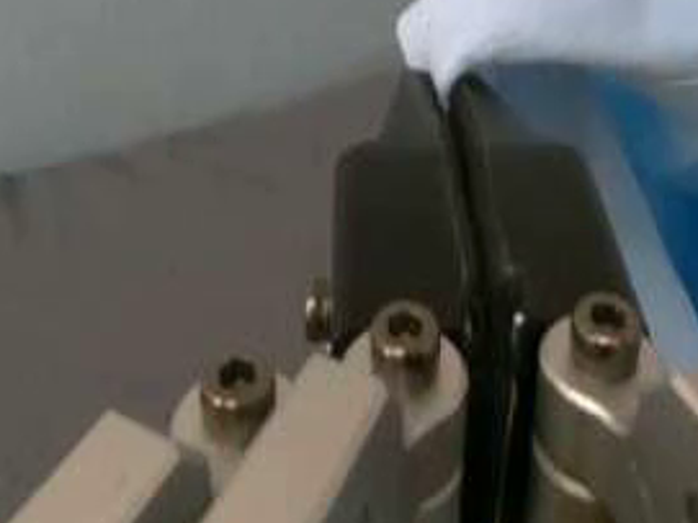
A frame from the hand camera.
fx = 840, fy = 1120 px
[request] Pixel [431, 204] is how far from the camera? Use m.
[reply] 0.115 meters
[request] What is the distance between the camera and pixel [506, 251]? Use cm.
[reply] 10.6 centimeters
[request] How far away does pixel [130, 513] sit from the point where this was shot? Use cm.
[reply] 7.6 centimeters
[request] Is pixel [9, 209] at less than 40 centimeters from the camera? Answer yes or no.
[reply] No
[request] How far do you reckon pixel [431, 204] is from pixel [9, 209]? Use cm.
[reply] 53.2 centimeters
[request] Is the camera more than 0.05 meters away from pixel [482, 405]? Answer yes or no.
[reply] Yes
